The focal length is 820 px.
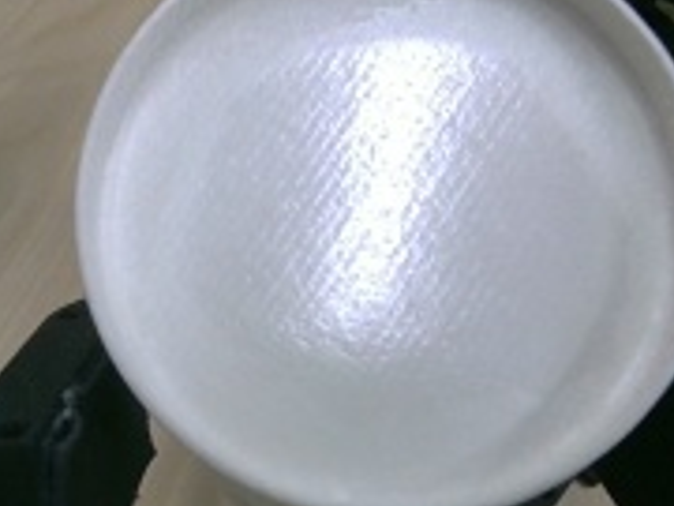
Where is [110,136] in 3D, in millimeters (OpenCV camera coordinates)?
(-21, -10, 73)

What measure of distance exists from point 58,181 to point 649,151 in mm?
222

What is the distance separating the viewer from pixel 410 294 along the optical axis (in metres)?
0.073

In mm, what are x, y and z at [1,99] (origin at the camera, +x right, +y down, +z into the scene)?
(-113, -51, 270)

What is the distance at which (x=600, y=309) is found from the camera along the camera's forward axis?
0.073 meters

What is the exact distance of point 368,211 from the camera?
7.4 cm

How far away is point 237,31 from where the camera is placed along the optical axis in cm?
7.5

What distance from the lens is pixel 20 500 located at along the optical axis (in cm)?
6.8

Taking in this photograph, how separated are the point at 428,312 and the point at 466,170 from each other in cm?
1.3

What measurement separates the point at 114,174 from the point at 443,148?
3.0 centimetres

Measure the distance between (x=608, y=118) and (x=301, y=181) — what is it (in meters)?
0.028

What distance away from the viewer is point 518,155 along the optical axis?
75 mm

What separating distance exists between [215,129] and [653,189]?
40 mm

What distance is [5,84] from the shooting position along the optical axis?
27.4cm

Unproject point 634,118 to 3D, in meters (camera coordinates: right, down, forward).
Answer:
(0.026, -0.012, 0.075)

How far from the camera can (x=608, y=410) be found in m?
0.070

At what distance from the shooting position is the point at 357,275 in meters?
0.073
